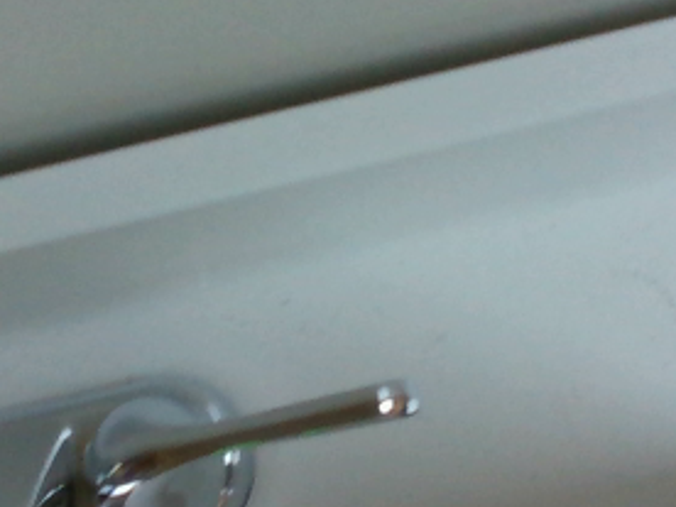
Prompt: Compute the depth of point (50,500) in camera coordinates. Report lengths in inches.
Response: 14.2in.

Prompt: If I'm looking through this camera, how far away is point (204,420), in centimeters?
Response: 37.8cm.

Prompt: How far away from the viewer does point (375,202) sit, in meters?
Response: 0.386m.

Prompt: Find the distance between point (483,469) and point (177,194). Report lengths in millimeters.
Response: 114mm.

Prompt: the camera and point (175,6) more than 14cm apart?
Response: Yes.

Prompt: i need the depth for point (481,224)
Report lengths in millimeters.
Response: 405mm.

